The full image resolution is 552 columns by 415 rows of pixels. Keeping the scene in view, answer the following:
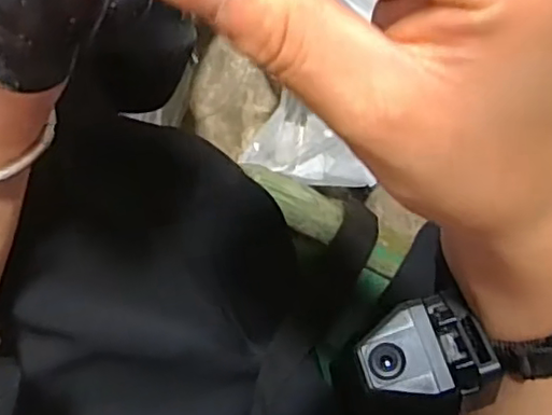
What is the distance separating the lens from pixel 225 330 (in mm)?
422

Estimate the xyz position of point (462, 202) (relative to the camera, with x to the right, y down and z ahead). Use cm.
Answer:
(4.6, -0.1, 15.8)

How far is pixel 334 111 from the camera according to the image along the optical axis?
145 millimetres

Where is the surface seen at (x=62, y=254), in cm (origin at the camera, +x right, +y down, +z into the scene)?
(-9.0, 2.0, 28.4)

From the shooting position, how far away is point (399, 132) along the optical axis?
14.5 centimetres

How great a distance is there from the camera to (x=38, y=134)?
21.7cm

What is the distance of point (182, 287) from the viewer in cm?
37.4

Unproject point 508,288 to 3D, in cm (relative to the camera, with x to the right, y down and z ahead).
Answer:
(7.3, 2.5, 20.3)

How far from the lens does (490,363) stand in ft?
0.741

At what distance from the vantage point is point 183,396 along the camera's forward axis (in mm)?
368

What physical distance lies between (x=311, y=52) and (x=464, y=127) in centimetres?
3.8

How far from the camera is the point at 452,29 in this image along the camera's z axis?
0.432 feet

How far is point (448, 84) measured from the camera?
13.9cm
